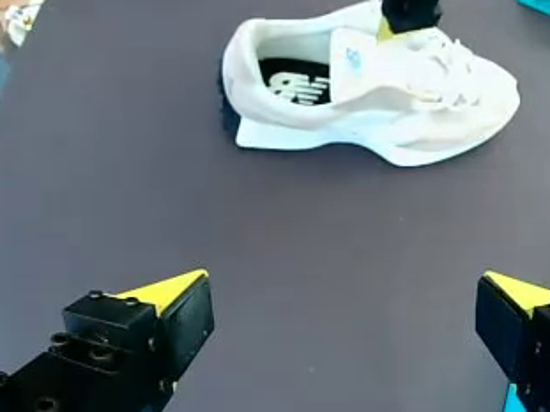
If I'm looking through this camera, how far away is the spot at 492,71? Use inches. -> The depth is 11.5 inches.
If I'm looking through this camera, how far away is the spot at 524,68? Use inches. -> 14.1 inches from the camera.
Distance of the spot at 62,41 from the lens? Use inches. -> Looks like 14.7 inches.
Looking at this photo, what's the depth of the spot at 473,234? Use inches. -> I'd estimate 13.2 inches.
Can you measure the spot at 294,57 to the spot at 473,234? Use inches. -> They're about 9.7 inches apart.
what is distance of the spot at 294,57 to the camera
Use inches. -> I'd say 12.4 inches.
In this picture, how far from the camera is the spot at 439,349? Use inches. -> Around 12.6 inches.
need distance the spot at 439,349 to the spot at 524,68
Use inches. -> About 13.6 inches, straight-line.
